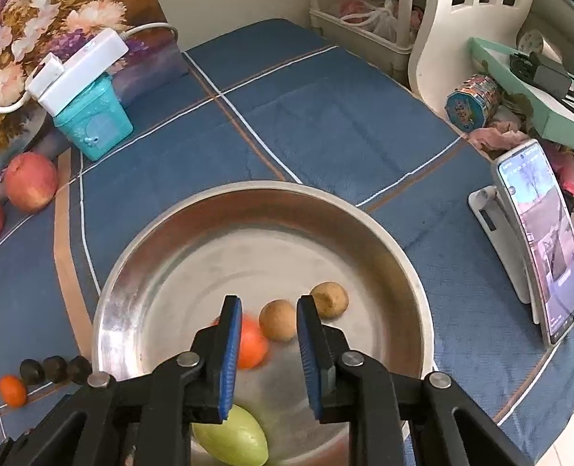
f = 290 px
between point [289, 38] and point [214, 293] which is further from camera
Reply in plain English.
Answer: Point [289, 38] is further.
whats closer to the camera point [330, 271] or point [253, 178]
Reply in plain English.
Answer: That would be point [330, 271].
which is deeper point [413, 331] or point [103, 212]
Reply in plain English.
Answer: Point [103, 212] sits farther back.
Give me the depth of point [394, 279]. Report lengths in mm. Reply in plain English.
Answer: Close to 180 mm.
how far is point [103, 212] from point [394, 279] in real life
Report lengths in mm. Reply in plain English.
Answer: It comes to 265 mm.
